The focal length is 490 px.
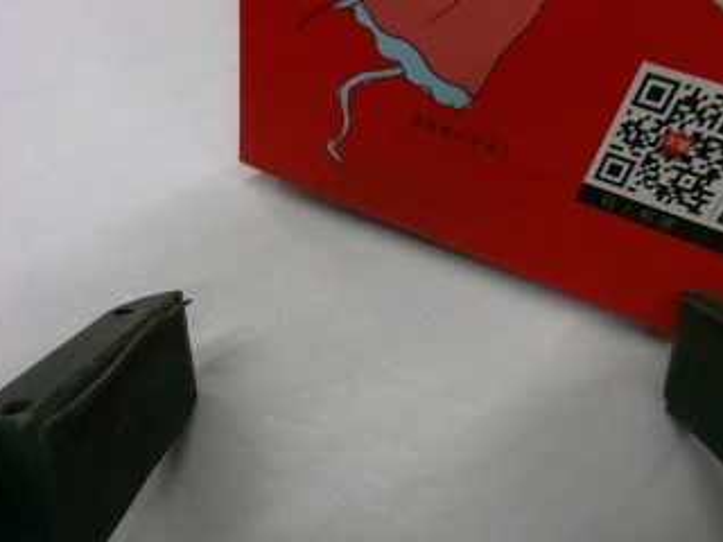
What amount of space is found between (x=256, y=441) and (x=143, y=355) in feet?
0.103

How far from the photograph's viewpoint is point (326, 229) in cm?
11.5

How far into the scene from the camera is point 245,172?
0.124m

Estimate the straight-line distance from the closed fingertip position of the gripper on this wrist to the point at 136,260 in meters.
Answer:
0.068

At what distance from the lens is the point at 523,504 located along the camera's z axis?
86 mm

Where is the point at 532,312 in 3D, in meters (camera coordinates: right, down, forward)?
(0.037, 0.009, 0.104)

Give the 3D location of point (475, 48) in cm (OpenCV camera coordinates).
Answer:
(1.8, -3.6, 7.8)

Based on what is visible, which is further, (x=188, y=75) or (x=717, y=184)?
(x=188, y=75)

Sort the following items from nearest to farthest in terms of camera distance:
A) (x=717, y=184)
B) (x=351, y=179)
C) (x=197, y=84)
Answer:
(x=717, y=184)
(x=351, y=179)
(x=197, y=84)

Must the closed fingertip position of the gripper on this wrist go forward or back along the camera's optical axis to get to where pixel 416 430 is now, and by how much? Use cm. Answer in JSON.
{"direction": "back", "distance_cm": 1.9}

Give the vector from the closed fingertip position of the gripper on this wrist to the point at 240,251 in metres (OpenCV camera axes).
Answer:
(-0.044, -0.012, 0.001)

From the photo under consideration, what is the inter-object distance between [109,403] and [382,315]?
5.5cm

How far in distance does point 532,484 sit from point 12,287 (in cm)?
11.6

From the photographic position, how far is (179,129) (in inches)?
5.17

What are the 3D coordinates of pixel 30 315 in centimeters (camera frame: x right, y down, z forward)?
(-7.0, 0.9, 10.8)

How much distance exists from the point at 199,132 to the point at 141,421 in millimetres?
83

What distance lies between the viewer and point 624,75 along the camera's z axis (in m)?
0.072

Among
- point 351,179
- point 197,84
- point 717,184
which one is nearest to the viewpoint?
point 717,184

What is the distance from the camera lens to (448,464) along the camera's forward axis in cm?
9.0

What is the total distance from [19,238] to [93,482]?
0.261 ft

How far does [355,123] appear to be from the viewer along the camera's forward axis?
92mm

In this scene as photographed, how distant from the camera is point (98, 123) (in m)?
0.134

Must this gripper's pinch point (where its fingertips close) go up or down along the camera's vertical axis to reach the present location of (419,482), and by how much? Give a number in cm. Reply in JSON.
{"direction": "down", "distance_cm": 3.1}

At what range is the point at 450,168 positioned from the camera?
9.2 cm

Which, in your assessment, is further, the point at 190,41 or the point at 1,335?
the point at 190,41

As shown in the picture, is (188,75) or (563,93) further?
(188,75)
